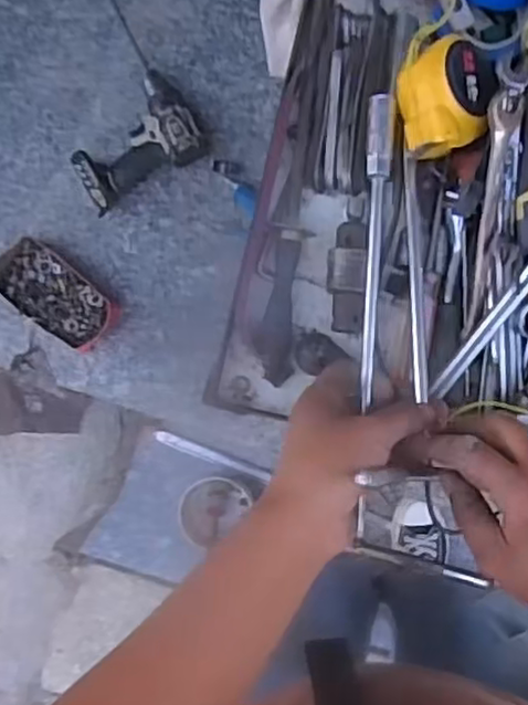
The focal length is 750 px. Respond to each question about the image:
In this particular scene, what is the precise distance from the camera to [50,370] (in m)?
1.261

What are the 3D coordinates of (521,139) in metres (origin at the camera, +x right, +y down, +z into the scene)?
(0.158, -0.128, 0.460)

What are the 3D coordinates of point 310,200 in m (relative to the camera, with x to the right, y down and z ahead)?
(0.033, -0.101, 0.521)

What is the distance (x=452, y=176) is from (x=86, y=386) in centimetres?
85.0

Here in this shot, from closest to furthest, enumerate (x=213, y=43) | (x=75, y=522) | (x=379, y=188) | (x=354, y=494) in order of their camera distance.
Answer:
(x=354, y=494) → (x=379, y=188) → (x=213, y=43) → (x=75, y=522)

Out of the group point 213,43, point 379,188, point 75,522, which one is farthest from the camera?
point 75,522

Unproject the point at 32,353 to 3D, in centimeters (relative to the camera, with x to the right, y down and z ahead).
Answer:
(-36.8, 0.7, 125.2)

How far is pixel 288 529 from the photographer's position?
38.0cm

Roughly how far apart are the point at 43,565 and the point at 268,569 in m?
1.180

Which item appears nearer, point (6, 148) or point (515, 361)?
point (515, 361)

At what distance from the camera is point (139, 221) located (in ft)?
4.020

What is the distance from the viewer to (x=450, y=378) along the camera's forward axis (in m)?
0.487

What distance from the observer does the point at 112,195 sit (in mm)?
1215

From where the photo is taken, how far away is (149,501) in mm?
1423

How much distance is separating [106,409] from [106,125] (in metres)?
0.463

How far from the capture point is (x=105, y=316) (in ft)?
3.998

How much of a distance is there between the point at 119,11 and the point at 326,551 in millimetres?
1070

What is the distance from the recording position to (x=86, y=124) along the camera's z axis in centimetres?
124.3

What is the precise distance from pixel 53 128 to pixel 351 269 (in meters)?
0.891

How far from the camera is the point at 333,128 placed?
502 mm

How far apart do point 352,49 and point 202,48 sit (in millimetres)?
778

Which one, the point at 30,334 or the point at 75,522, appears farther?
the point at 75,522
